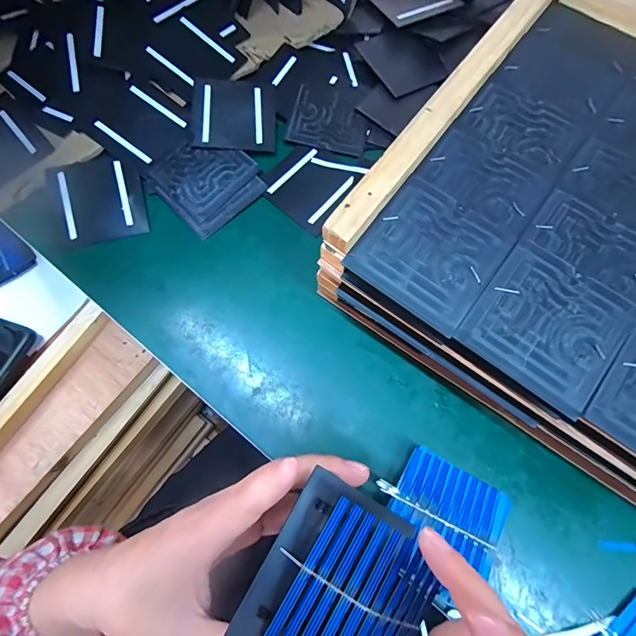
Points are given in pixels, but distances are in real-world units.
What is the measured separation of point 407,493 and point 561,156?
249mm

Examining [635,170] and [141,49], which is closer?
[635,170]

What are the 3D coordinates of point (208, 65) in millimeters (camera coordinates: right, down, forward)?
(-108, -251, 358)

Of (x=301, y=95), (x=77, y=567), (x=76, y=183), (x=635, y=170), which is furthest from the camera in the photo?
(x=301, y=95)

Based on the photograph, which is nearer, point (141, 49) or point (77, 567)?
point (77, 567)

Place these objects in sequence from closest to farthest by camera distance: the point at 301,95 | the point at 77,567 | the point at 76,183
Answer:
the point at 77,567 < the point at 76,183 < the point at 301,95

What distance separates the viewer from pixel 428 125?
0.768 feet

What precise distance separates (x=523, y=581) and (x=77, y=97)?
1.785 ft

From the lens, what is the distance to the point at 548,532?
0.253 m

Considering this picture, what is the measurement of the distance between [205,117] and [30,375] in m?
0.293

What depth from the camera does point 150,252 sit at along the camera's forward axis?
315 mm

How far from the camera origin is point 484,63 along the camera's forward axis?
0.250 meters

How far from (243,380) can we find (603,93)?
0.336m

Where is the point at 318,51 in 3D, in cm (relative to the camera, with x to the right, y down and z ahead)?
(0.0, -28.8, 38.9)

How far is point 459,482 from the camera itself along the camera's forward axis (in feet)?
0.810

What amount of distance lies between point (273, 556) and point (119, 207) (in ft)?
0.984

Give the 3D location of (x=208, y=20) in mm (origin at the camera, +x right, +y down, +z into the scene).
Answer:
(-112, -304, 368)

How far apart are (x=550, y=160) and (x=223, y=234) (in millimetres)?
255

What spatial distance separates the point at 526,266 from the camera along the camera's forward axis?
21.9 centimetres

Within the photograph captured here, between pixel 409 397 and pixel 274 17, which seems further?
pixel 274 17

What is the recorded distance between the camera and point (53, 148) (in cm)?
33.4

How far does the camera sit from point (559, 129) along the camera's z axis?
249 millimetres

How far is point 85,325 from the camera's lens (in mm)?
355
